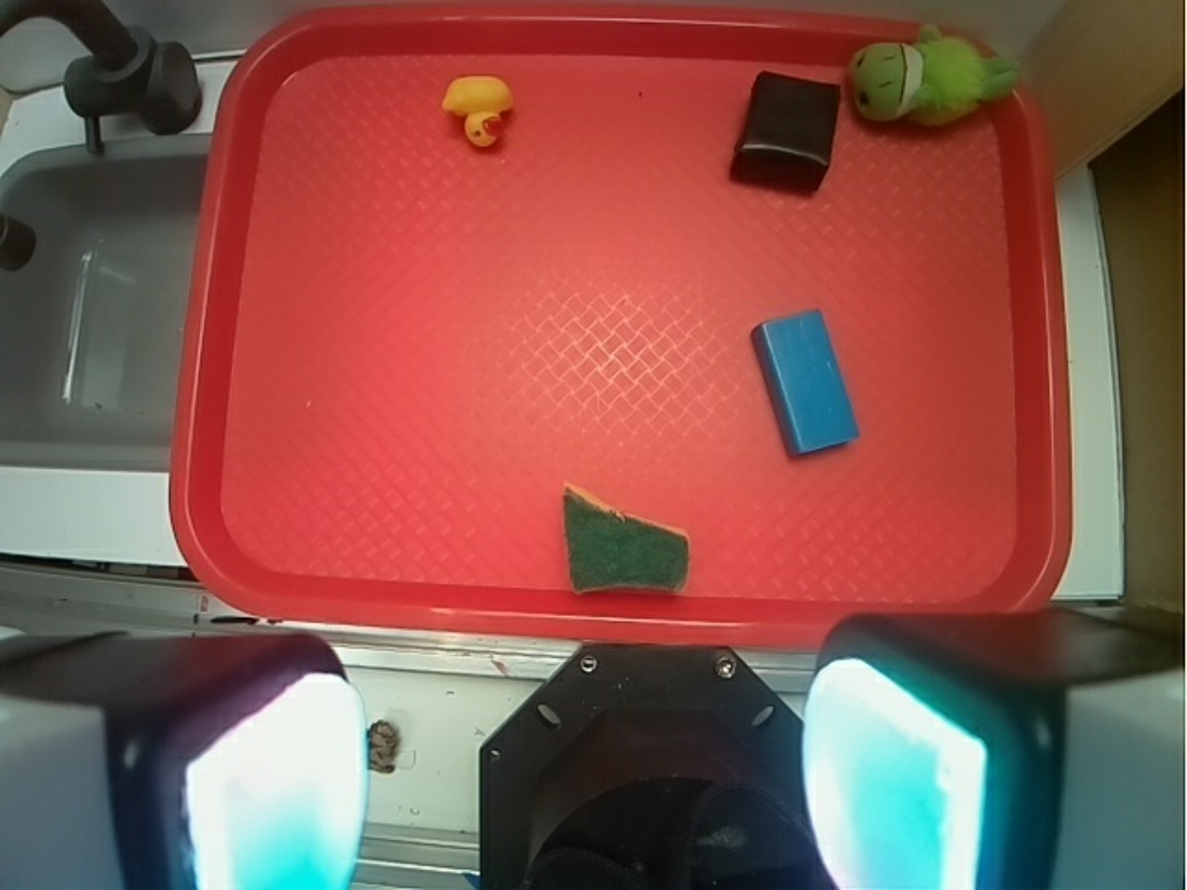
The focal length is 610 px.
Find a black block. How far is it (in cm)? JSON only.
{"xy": [783, 132], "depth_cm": 28.7}
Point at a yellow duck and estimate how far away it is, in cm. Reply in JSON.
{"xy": [481, 110], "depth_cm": 29.7}
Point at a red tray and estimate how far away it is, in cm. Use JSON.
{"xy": [466, 371], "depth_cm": 30.1}
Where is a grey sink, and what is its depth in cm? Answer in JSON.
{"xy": [95, 316], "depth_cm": 31.5}
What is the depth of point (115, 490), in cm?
30.6
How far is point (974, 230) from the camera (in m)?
0.299
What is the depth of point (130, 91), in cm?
29.2
